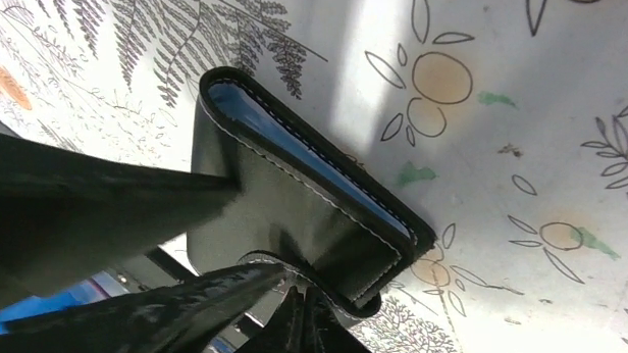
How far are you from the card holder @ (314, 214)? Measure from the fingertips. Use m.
approx 0.038 m
